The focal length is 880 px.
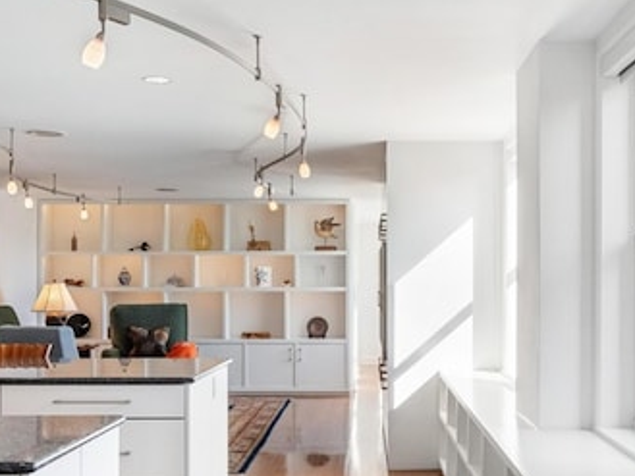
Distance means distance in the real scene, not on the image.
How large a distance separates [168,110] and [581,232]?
115 inches

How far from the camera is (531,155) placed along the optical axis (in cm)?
393

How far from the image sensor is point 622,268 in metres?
3.62

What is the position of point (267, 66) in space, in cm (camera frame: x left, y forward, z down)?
(24, 445, -84)

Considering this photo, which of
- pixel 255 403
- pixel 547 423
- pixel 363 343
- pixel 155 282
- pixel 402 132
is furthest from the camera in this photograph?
pixel 363 343

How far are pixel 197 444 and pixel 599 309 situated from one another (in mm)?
1875

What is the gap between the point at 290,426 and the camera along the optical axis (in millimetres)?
8097

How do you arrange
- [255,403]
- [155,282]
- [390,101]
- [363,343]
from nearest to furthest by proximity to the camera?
[390,101] → [255,403] → [155,282] → [363,343]

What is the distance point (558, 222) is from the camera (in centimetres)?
374

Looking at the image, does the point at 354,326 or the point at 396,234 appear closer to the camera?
the point at 396,234

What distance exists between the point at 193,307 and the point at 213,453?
724 cm

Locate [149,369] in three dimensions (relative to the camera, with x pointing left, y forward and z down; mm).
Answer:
(775, 4128, 611)

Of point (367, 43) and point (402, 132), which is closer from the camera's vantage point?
point (367, 43)

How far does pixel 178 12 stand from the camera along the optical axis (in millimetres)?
3592

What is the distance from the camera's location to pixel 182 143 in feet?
23.0

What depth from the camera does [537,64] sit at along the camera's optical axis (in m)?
3.84

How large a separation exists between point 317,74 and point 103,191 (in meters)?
6.45

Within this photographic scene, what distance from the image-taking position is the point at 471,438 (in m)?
4.41

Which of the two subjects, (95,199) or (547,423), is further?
(95,199)

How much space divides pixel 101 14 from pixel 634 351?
7.94 feet

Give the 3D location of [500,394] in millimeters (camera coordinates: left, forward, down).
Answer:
(-1037, 4891, 884)

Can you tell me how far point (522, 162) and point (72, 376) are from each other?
7.41 ft

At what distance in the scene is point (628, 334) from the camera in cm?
361
